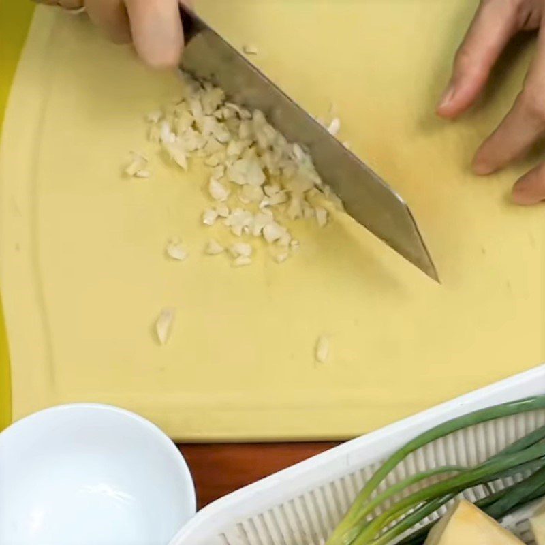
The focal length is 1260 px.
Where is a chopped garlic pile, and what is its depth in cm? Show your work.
Position in the image: (240, 170)
Edge pixels: (168, 105), (297, 242)
Apparent span = √((297 - 168)² + (242 - 105)²) = 188 px
Actual span ≈ 8.9 cm
Depth = focal length × actual span / apparent span = 1260 × 8.9 / 188 = 59.6 cm
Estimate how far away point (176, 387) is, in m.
0.56
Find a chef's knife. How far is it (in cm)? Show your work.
Position in the image: (311, 135)
Edge pixels: (180, 9), (438, 278)
Apparent span = √((438 - 180)² + (278 - 9)²) = 373 px
Actual span ≈ 16.7 cm
Depth = focal length × actual span / apparent span = 1260 × 16.7 / 373 = 56.4 cm
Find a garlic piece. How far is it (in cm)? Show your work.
Position in the image: (165, 324)
Edge pixels: (161, 343), (169, 306)
Apparent span = √((169 - 161)² + (343 - 306)²) = 38 px
Actual span ≈ 1.7 cm
Depth = focal length × actual span / apparent span = 1260 × 1.7 / 38 = 56.4 cm
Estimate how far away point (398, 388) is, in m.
0.55
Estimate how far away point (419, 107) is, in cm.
60.6
